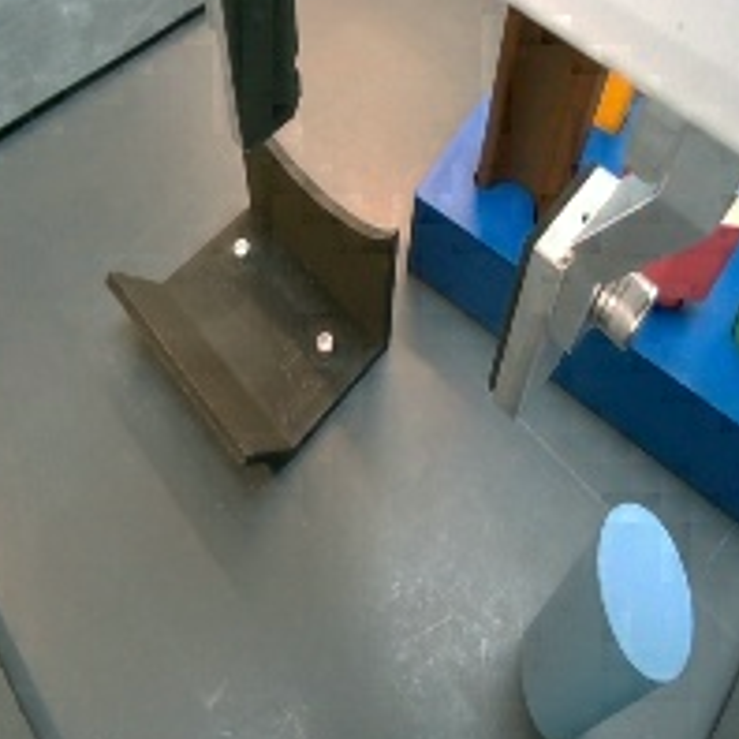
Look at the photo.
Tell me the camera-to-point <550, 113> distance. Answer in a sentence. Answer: Point <550, 113> appears at a camera distance of 29.2 centimetres.
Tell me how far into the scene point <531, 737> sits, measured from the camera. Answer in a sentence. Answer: The depth of point <531, 737> is 26.3 centimetres.
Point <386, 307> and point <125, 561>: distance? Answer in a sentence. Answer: The 3D distance between point <386, 307> and point <125, 561> comes to 16.6 centimetres.
